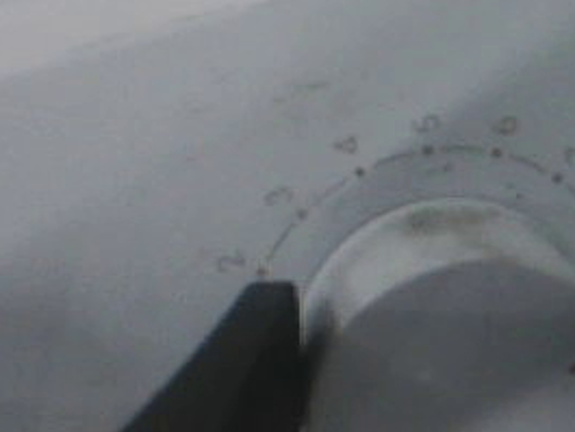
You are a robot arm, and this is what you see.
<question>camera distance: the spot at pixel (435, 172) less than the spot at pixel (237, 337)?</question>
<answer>nope</answer>
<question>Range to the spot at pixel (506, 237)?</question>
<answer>0.121 m</answer>
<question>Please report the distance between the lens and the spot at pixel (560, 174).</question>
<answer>0.129 m</answer>
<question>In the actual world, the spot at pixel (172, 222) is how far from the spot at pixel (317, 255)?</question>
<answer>0.017 m</answer>
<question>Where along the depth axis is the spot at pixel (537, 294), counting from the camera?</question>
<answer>0.116 m</answer>
